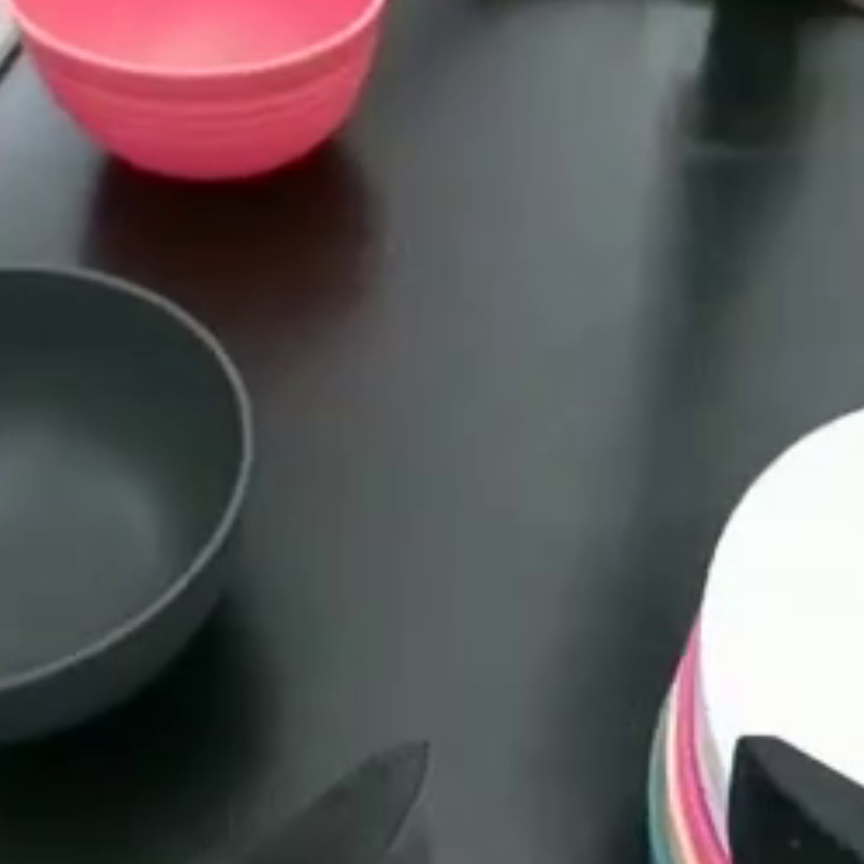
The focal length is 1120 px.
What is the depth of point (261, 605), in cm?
35.7
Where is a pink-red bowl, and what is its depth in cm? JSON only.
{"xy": [244, 29], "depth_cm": 49.7}
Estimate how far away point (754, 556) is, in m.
0.212
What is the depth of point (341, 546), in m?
0.372
